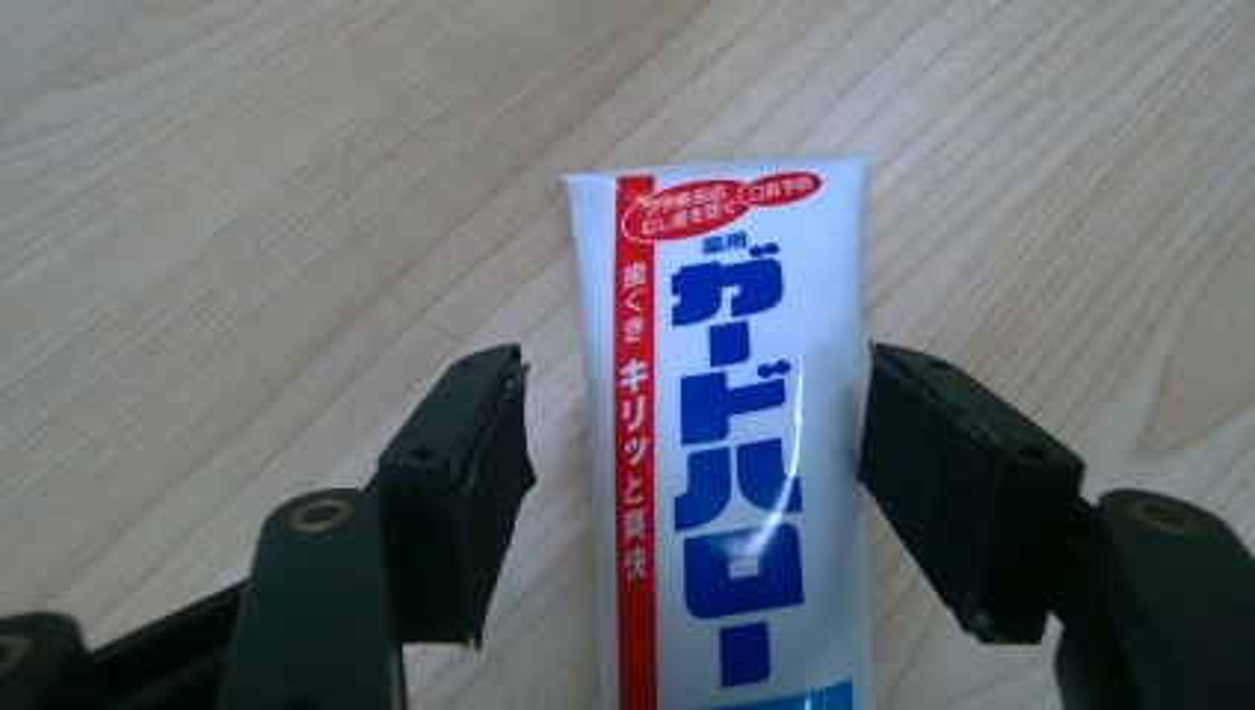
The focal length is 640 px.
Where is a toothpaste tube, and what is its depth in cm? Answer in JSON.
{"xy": [717, 244], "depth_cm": 11.8}
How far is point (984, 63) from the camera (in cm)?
14.1
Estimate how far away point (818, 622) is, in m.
0.101
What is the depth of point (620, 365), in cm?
11.3
